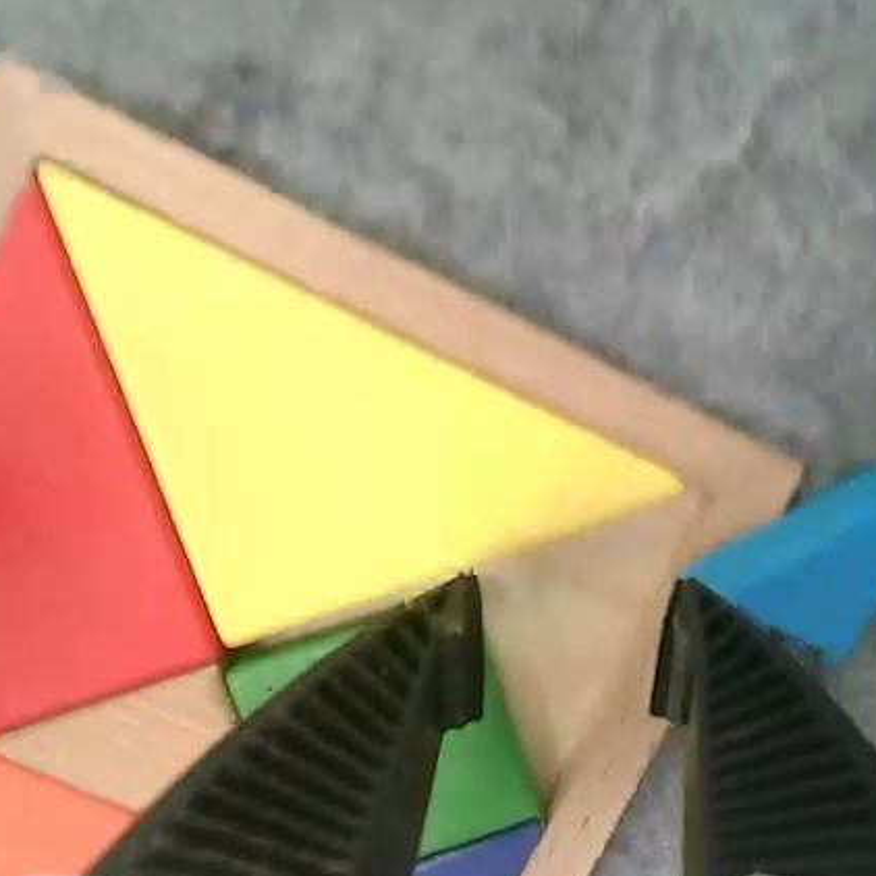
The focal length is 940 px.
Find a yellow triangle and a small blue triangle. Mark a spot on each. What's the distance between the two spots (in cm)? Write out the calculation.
Yellow triangle: pixel (337, 468), depth ≈ 13.9 cm
Small blue triangle: pixel (812, 573), depth ≈ 14.0 cm
Offset in the image plane ≈ 7.2 cm
Depth offset = 14.0 − 13.9 = 0.1 cm
Distance = √(offset in the image plane² + depth offset²) = √(7.2² + 0.1²) = 7.2 cm
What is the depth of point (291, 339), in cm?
13.7
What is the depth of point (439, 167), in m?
0.14
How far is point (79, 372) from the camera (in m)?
0.14
